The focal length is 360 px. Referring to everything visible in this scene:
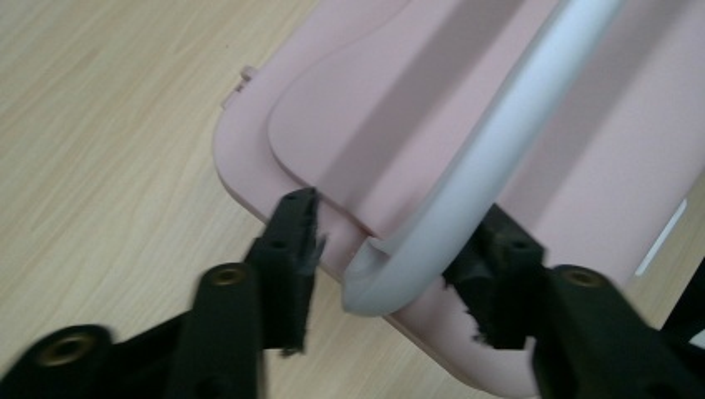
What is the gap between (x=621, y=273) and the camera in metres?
0.132

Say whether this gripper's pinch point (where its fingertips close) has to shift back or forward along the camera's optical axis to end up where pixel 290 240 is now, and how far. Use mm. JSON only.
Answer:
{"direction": "back", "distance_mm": 34}

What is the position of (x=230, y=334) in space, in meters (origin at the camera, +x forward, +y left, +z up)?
(0.056, 0.019, -0.021)

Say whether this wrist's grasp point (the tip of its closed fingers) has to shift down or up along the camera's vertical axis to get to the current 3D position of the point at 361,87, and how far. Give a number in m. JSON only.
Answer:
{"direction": "up", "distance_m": 0.051}

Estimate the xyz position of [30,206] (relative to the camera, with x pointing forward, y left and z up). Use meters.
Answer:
(0.280, 0.251, -0.006)

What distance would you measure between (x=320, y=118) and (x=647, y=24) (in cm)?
13.4

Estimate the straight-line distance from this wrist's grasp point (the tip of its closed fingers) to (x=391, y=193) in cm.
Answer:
2.1

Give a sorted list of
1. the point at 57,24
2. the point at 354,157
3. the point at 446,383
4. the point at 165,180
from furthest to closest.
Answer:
1. the point at 57,24
2. the point at 165,180
3. the point at 446,383
4. the point at 354,157

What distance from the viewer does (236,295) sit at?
6.5 cm

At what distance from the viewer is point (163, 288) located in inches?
10.59

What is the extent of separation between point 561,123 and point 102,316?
0.318m

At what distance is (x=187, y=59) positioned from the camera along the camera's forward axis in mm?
297

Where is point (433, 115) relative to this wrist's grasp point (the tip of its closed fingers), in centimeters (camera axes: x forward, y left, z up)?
(2.3, -2.1, 3.9)

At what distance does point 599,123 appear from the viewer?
0.136 m

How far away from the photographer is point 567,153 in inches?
5.30

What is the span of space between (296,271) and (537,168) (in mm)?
103

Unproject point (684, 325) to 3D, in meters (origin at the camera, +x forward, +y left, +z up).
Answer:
(0.313, -0.290, -0.109)

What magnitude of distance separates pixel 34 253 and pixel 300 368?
22.2 centimetres

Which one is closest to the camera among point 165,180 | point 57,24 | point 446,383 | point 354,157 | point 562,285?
point 562,285

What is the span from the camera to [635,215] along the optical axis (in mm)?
134

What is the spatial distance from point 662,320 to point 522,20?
0.257 m

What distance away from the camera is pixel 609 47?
0.139 m

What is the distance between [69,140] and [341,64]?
0.873 ft

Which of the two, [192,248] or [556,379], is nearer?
[556,379]

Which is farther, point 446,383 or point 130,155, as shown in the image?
point 130,155

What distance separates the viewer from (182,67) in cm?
29.5
